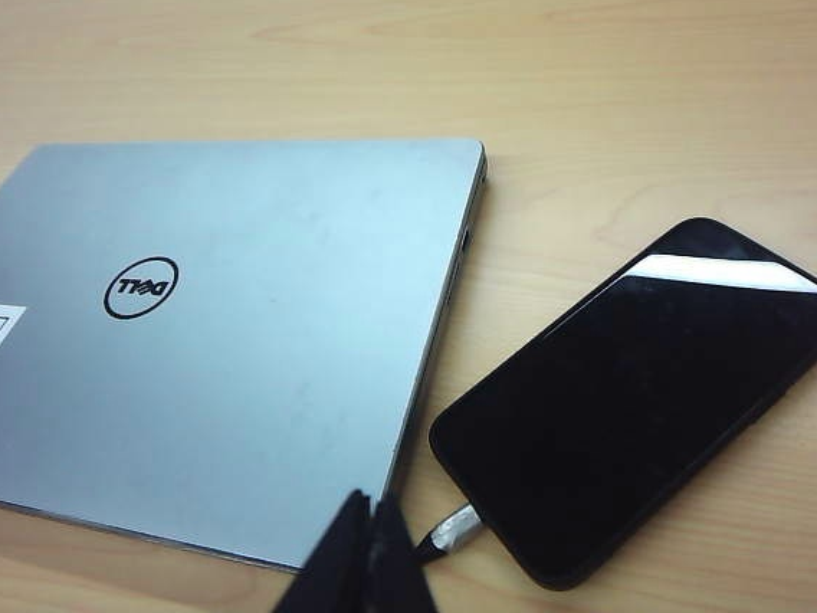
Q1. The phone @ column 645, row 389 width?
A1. roughly 8 centimetres

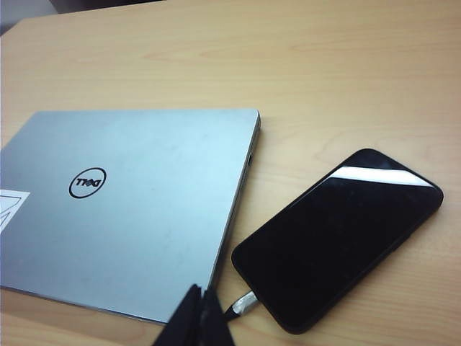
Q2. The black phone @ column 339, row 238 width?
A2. roughly 8 centimetres

